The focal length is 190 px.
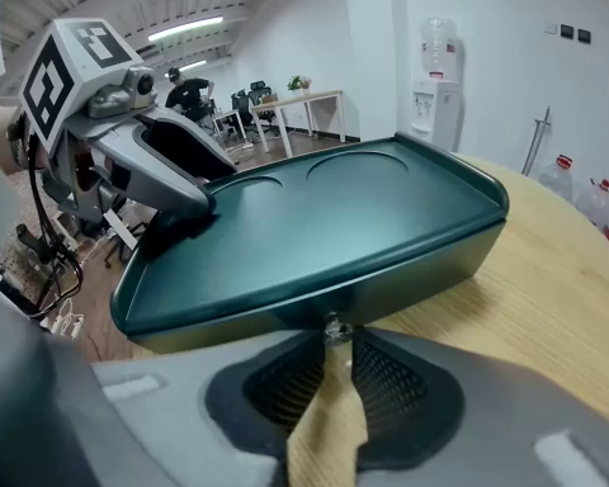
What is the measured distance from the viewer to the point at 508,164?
855mm

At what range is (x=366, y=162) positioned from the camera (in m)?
0.143

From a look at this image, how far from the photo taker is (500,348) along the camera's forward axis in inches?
3.01

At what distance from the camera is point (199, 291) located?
94 millimetres

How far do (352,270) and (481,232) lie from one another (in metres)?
0.077

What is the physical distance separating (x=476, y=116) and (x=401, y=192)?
5.572 ft

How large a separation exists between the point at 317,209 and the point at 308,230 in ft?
0.059

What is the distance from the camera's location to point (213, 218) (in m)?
0.136

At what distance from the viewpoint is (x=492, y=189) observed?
79mm

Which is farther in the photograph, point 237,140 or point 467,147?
point 237,140

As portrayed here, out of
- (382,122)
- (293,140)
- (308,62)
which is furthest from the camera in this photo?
(293,140)

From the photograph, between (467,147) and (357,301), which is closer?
(357,301)

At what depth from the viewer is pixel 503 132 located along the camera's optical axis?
77.6 cm

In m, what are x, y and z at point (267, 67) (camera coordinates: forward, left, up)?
(2.929, 0.876, 3.364)

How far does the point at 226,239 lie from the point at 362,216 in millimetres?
83

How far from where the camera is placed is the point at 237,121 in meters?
3.971

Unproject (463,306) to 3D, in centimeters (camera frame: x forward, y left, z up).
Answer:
(10.5, -11.4, -4.8)
